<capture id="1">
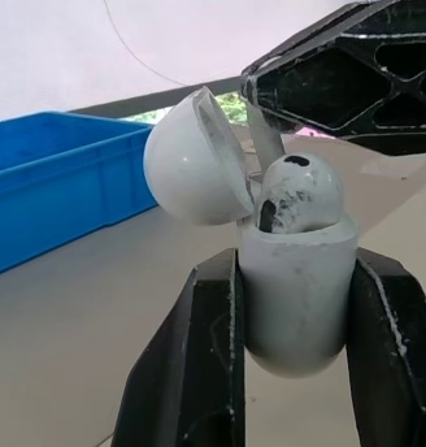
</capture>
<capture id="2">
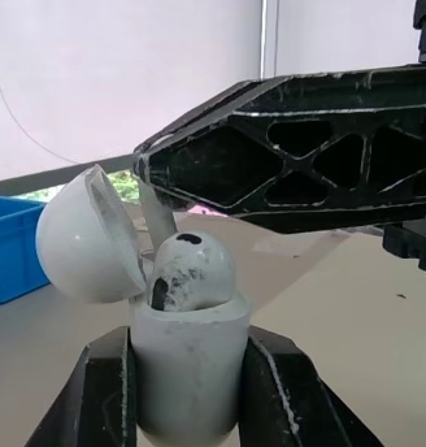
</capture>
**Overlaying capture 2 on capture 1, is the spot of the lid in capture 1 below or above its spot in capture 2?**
Above.

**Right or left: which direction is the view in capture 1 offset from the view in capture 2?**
Left.

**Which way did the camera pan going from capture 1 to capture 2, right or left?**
Right.

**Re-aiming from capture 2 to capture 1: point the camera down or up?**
Down.

